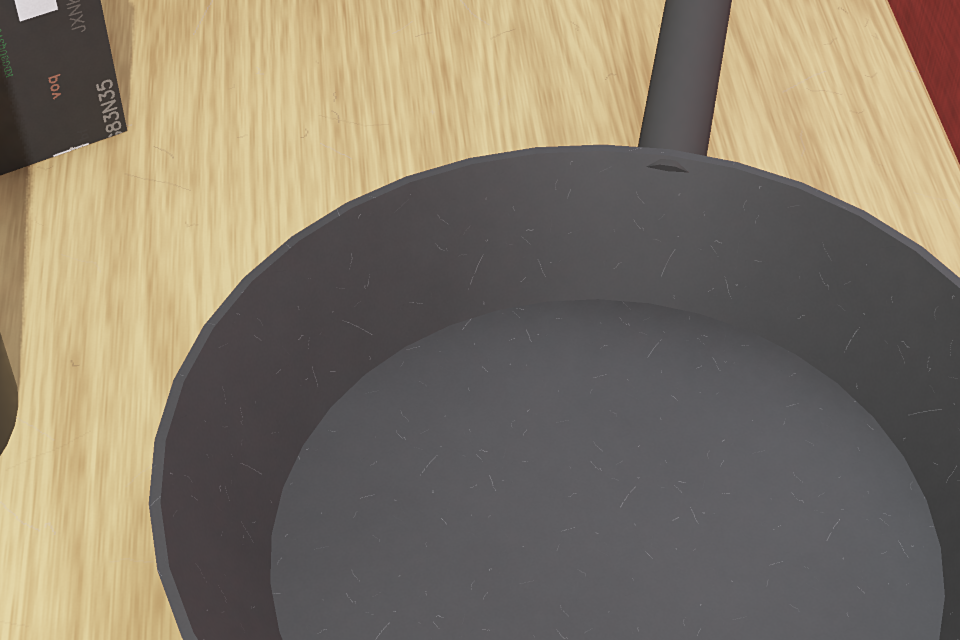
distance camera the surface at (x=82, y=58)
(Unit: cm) 56.6 centimetres
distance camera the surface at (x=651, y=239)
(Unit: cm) 52.8 centimetres
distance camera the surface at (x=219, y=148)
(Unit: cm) 59.1 centimetres
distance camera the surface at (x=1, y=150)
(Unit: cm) 57.4 centimetres
